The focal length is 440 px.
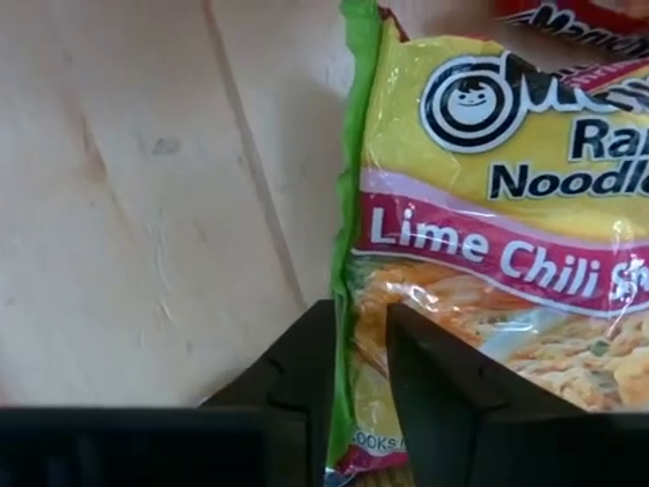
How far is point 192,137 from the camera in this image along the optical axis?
126 mm

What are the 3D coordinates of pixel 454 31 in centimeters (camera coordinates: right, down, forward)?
(3.9, -6.3, 13.0)

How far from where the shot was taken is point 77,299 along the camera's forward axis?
5.09 inches

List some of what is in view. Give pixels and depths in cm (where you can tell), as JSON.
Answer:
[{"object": "yellow ramen packet", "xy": [565, 203], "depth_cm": 9.4}, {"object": "red ramen packet", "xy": [606, 15]}]

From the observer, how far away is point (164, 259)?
0.428 feet

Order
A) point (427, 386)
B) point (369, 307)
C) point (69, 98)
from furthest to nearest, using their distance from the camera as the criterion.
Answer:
1. point (69, 98)
2. point (369, 307)
3. point (427, 386)

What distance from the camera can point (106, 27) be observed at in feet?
0.390

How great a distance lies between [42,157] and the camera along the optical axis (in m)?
0.122

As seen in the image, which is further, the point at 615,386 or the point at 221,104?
the point at 221,104

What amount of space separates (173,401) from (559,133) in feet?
0.421

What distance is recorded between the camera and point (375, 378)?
99mm

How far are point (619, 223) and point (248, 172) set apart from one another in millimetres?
95

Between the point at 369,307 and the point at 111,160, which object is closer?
the point at 369,307

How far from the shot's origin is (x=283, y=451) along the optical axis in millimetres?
40

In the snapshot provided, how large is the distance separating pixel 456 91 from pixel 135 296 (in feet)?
0.344

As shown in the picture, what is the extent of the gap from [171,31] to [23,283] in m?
0.084

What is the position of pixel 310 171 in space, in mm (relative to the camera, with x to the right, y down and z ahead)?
(-4, -22, 133)

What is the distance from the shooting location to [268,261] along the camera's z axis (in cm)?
13.5
